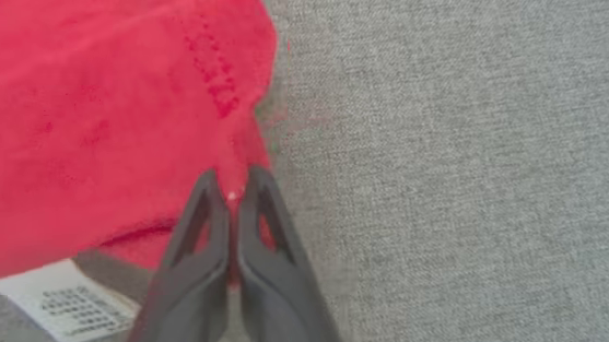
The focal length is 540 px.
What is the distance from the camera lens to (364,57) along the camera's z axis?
16.0 centimetres

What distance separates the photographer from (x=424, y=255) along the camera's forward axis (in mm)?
152

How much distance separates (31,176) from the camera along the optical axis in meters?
0.14

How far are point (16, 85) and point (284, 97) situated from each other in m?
0.07

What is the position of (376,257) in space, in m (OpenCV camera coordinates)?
(0.019, 0.024, 0.151)

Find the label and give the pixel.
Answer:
(68, 303)

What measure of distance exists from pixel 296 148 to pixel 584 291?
88 millimetres

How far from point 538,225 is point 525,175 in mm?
14

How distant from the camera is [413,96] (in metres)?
0.16

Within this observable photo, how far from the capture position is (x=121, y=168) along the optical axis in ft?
0.46

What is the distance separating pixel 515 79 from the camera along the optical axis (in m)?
0.16

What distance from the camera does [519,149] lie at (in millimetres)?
158

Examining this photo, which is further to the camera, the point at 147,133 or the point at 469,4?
the point at 469,4

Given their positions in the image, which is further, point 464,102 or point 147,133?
point 464,102

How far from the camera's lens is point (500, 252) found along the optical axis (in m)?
0.15

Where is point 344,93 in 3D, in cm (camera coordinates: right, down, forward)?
(1.1, -2.3, 15.8)

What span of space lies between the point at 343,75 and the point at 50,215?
0.298 feet
